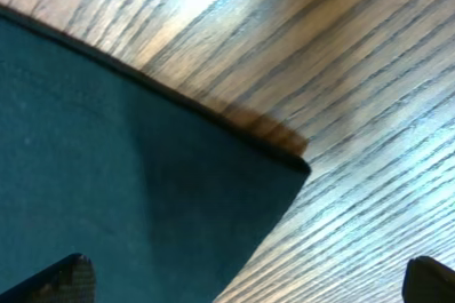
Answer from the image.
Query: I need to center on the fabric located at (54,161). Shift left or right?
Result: left
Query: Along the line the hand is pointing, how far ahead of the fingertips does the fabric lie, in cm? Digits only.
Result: 5.1
